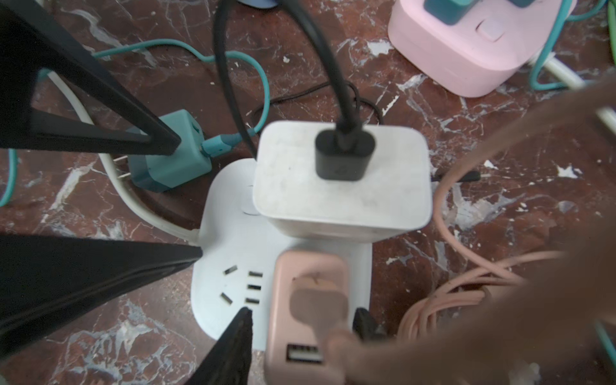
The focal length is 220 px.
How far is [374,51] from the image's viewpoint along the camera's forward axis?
0.18 m

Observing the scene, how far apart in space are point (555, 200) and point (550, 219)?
0.045ft

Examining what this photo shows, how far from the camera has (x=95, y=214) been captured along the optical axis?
0.540 ft

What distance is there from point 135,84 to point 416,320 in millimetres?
270

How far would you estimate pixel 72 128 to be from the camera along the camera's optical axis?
0.364 ft

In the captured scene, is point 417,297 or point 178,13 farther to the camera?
point 178,13

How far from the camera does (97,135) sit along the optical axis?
115 mm

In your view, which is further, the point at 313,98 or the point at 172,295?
the point at 313,98

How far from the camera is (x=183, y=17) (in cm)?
20.1

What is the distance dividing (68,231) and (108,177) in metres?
0.04

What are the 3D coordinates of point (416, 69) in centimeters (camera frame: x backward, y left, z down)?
(-17.4, -9.3, -9.3)

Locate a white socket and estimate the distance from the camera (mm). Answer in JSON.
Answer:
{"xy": [229, 206], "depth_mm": 128}

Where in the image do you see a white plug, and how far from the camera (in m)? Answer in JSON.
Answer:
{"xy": [340, 204], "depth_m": 0.066}

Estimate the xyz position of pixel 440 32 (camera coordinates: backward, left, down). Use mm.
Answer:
(-144, -94, -100)

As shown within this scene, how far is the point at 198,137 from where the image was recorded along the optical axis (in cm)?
15.5

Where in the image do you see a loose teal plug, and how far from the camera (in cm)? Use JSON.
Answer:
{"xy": [167, 167], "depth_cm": 14.2}

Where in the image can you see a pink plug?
(310, 286)

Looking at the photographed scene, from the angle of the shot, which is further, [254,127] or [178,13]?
[178,13]

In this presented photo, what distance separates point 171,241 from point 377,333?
144mm

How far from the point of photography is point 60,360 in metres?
0.14

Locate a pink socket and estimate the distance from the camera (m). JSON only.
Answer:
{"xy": [467, 50], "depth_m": 0.140}

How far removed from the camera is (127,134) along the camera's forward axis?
0.403ft
